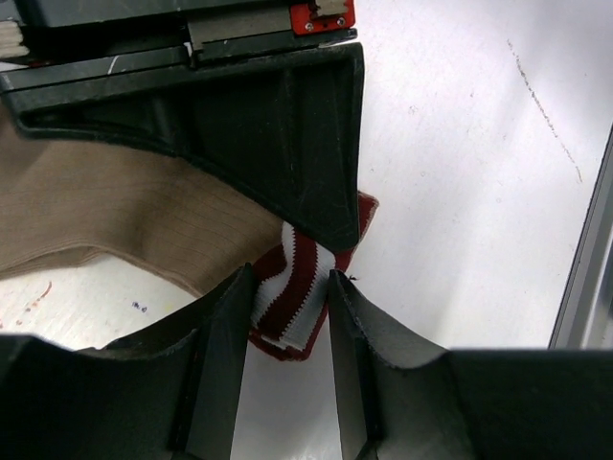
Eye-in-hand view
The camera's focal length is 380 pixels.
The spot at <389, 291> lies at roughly 18.0 cm from the camera.
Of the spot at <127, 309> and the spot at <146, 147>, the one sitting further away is the spot at <127, 309>.
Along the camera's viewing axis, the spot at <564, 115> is 23.3 cm out.
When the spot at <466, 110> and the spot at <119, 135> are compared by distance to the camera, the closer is the spot at <119, 135>.
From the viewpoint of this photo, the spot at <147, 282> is 16.0 cm away.
